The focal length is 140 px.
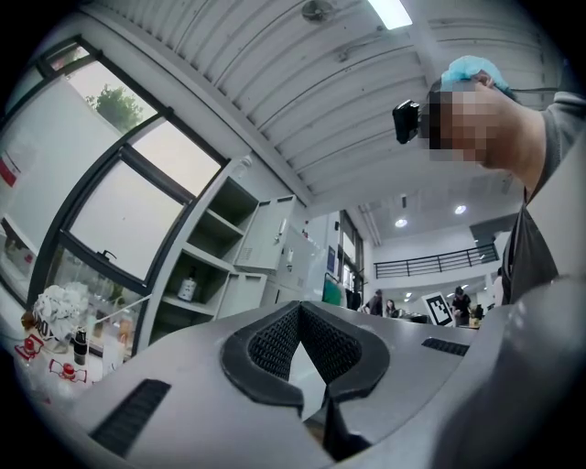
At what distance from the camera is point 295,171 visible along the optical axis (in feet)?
5.91

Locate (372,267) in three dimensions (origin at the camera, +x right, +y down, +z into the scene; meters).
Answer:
(3.270, 1.406, 5.453)

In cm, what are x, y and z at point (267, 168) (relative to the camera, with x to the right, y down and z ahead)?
(-34.5, -81.4, 158.9)

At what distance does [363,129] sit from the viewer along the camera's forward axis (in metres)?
1.16

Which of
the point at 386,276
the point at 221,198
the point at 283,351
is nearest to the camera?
the point at 283,351

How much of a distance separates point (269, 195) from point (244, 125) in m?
0.82

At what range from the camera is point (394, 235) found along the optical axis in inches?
207.16

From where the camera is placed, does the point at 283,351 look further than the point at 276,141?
No

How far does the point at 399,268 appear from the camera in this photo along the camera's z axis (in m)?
4.81

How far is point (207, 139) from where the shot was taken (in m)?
1.23

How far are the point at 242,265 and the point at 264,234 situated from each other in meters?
0.18

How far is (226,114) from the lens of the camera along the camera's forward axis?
41.29 inches

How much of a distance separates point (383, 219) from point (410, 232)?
1553mm

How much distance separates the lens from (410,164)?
51.02 inches

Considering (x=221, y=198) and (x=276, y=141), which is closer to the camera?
(x=221, y=198)

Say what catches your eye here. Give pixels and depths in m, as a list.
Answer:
- open shelves (206, 261): 0.543 m

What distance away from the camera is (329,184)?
1.87 meters

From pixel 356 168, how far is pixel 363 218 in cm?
376.7
